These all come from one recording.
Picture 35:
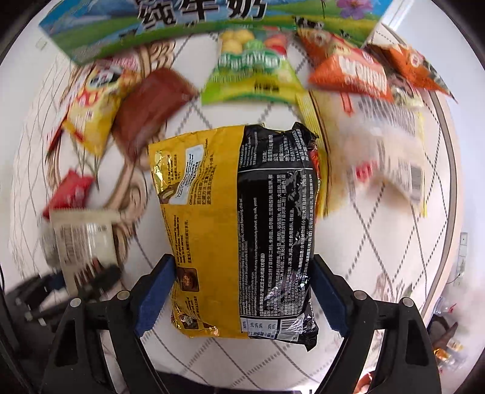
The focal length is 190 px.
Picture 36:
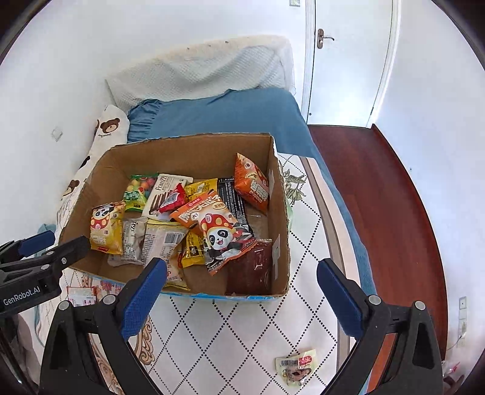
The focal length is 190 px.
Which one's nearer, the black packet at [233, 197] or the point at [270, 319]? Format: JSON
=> {"value": "point at [270, 319]"}
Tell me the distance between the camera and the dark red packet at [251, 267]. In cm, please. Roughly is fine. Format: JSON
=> {"value_cm": 25}
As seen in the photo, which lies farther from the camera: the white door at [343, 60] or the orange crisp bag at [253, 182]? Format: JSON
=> {"value": "white door"}
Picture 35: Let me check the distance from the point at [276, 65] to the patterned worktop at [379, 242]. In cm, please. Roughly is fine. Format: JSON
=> {"value_cm": 15}
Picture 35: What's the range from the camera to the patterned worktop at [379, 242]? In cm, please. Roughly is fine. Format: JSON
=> {"value_cm": 11}
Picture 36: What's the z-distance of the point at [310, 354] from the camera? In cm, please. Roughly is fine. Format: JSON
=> {"value_cm": 19}
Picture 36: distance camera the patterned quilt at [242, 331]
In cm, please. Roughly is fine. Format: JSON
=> {"value_cm": 22}
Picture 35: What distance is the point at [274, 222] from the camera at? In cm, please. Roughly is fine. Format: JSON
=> {"value_cm": 9}
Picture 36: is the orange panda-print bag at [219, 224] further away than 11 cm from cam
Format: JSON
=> {"value": true}
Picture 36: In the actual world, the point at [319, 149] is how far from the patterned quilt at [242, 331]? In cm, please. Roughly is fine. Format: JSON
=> {"value_cm": 161}
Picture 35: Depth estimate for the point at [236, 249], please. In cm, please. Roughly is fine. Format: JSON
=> {"value_cm": 9}
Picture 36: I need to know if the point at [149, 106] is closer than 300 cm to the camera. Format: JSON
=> {"value": true}
